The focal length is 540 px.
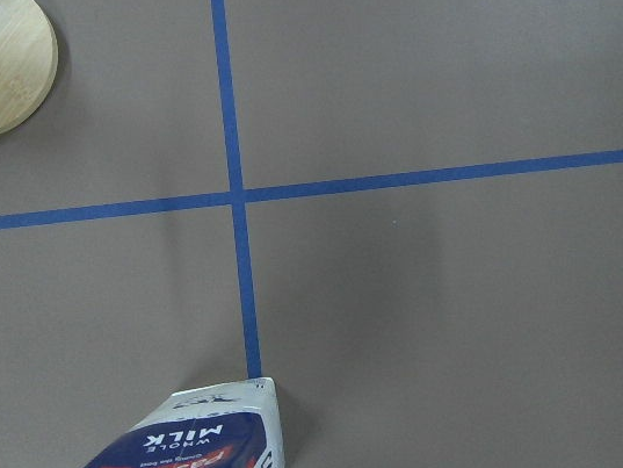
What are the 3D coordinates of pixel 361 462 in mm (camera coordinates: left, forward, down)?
(-36, 391, 166)

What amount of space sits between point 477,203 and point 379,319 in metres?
0.117

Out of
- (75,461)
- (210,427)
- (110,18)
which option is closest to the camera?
(210,427)

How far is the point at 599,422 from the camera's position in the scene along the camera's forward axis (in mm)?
398

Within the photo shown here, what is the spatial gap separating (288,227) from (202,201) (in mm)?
67

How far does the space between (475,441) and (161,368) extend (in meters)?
0.235

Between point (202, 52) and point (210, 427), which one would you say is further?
point (202, 52)

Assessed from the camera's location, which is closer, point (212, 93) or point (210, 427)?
point (210, 427)

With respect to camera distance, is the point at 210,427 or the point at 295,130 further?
the point at 295,130

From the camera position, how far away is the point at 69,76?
16.31 inches

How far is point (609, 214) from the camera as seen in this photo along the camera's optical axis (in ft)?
1.360

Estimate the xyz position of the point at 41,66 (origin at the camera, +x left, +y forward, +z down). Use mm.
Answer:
(199, 403, -123)

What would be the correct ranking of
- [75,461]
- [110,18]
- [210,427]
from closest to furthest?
[210,427] < [75,461] < [110,18]

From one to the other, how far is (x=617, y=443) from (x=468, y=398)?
11.8 centimetres

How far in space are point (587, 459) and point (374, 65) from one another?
339 mm

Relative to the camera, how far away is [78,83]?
41.4 cm

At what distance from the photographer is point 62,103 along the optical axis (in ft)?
1.351

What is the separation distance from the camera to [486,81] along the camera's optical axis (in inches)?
16.64

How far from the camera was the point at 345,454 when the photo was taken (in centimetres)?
39.1

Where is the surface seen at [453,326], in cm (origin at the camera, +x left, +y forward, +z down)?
(-10.6, 40.2, 7.0)

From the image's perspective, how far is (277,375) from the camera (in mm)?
395

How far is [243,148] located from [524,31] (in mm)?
244

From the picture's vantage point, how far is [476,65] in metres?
0.424
